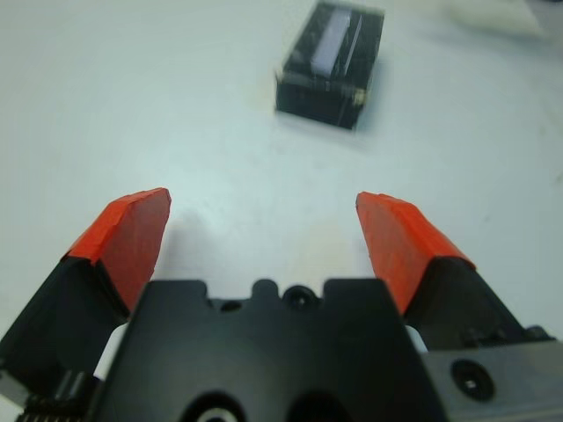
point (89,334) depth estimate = 7 cm
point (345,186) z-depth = 15 cm
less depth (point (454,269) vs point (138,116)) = Point (454,269)
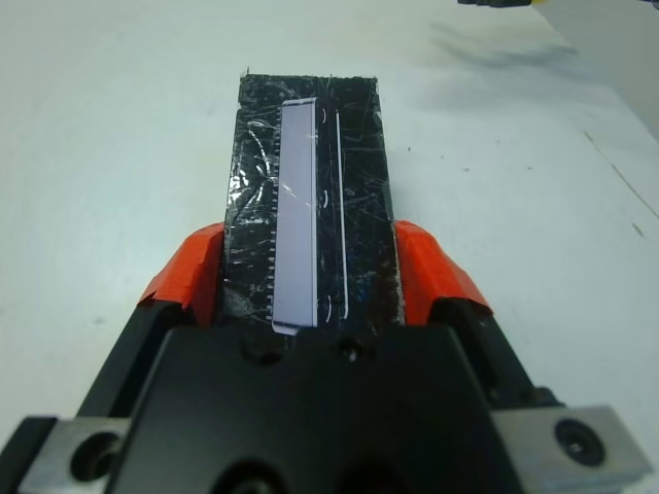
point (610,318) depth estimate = 12 cm
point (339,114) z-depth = 13 cm
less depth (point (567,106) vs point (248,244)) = Point (248,244)
